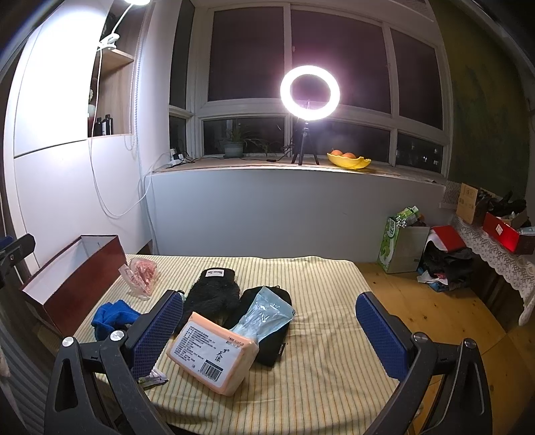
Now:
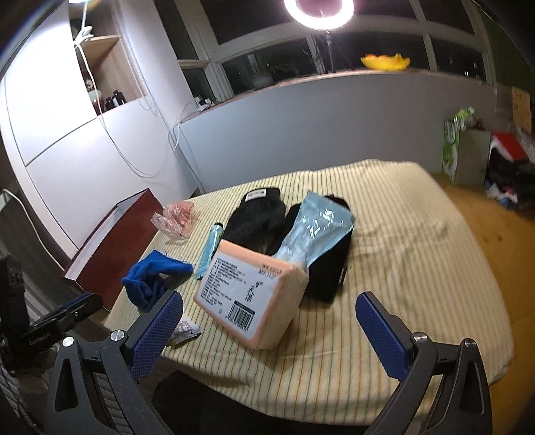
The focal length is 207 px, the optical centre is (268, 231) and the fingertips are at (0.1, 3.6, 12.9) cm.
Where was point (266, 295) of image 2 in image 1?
[231, 359]
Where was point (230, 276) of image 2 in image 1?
[202, 342]
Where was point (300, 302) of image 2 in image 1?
[251, 365]
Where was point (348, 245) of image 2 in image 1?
[287, 327]
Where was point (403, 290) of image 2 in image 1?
[326, 362]
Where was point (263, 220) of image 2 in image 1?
[222, 299]
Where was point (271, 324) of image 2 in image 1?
[234, 378]
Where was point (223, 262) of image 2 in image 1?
[196, 330]
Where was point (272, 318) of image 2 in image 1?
[234, 374]
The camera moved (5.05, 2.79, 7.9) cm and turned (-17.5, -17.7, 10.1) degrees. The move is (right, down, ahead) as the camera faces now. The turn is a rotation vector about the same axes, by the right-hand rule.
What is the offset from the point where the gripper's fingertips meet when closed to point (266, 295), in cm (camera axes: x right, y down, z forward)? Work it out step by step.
Same point in image 1: (231, 359)
Lens distortion: large, but it has little effect on this depth
With the camera's turn undone = (231, 359) rotated by (17.5, 17.7, -10.1) degrees = (311, 283)
Disparity in x = 311 - 266 = 45 px
Pixels from centre = 311 - 268 = 43 px
Depth = (focal length × move right - pixels from centre × move ahead) / disparity = (207 × 5.05 - 43 × 7.9) / 45 = (1045.35 - 339.7) / 45 = 705.65 / 45 = 15.7 cm
Right of the camera ≈ -0.2 cm
Down from the camera ≈ 5.1 cm
Offset = (right, down, depth) - fingertips = (-0.2, 5.1, 15.7) - (0.1, 3.6, 12.9) = (-0.3, 1.5, 2.8) cm
Would the fingertips close on that exact spot? no
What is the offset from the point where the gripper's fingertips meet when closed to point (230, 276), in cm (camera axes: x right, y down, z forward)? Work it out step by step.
Same point in image 1: (202, 342)
Lens distortion: too large to triangulate
Estimated depth ≈ 19.9 cm
Right of the camera ≈ -3.8 cm
Down from the camera ≈ 4.5 cm
Offset = (right, down, depth) - fingertips = (-3.8, 4.5, 19.9) - (0.1, 3.6, 12.9) = (-3.9, 0.9, 7.0) cm
Would the fingertips close on that exact spot? no
